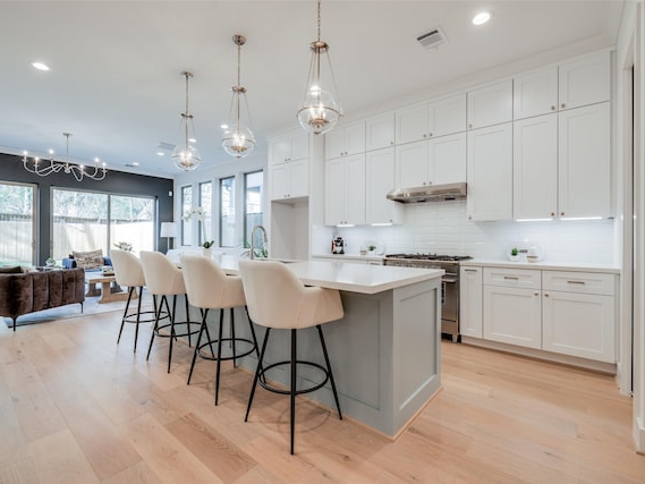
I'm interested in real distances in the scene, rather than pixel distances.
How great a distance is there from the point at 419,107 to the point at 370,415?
346cm

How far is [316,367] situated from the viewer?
84.7 inches

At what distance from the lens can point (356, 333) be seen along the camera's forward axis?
76.2 inches

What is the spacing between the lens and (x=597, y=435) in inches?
74.0

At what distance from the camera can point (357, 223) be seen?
451cm

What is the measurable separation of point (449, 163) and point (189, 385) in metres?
3.43

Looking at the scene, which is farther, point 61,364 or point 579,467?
point 61,364

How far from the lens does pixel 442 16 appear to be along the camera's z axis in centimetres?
257

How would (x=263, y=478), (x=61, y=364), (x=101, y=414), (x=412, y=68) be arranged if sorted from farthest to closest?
(x=412, y=68), (x=61, y=364), (x=101, y=414), (x=263, y=478)

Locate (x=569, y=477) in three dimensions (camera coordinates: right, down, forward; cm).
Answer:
(116, 111, 154)

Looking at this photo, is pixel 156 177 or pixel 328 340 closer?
pixel 328 340

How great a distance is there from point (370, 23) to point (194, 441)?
127 inches

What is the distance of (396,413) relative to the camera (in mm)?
1821

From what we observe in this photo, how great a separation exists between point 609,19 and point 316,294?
3195 mm

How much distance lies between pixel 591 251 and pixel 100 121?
652 cm

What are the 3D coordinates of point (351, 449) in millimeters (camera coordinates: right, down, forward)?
(153, 1099, 1694)

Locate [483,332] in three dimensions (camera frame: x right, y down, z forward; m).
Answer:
(1.62, 0.91, 3.27)

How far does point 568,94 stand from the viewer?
9.97 feet

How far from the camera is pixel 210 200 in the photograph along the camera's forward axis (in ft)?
25.5

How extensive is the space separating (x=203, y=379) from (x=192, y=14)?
114 inches

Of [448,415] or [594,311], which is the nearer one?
[448,415]

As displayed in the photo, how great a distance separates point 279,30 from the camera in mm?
2693

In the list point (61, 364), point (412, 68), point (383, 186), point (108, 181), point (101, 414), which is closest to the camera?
point (101, 414)
